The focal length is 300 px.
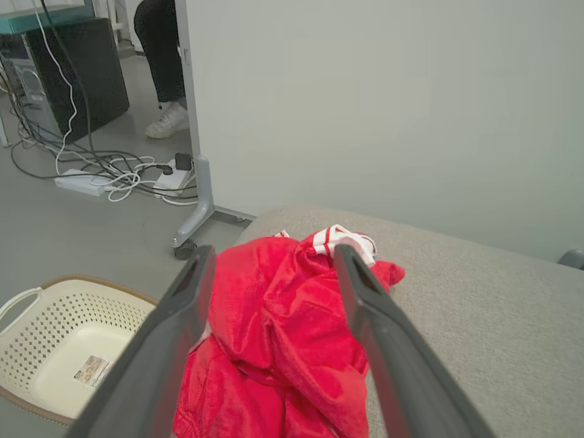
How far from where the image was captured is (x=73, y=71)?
124.1 centimetres

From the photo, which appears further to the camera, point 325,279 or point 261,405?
point 325,279

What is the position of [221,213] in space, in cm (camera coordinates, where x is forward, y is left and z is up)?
(96.7, 22.8, 1.8)

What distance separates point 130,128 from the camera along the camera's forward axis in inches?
62.27

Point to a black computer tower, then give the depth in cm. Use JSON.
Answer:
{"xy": [69, 73], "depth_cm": 123.2}

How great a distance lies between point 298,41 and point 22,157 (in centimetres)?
134.4

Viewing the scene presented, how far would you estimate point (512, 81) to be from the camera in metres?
0.526

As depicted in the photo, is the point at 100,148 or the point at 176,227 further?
the point at 100,148

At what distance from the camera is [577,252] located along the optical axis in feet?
2.129

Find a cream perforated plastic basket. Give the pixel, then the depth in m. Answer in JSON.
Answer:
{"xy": [69, 319], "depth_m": 0.621}

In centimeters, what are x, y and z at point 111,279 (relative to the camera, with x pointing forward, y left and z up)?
(78.4, 49.0, -16.4)

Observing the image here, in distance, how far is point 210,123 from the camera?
29.94 inches

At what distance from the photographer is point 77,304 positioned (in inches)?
24.54

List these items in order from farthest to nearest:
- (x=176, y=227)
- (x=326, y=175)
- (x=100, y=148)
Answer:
1. (x=100, y=148)
2. (x=176, y=227)
3. (x=326, y=175)

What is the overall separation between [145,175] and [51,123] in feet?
1.694

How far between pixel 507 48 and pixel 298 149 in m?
0.426

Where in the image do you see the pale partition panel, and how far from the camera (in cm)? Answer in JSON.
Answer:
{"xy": [381, 110], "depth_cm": 61.8}

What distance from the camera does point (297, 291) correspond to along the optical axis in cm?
25.4

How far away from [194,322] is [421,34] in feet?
2.043

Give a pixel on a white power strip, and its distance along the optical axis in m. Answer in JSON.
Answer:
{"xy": [79, 182], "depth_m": 1.111}

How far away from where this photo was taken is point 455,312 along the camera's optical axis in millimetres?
324
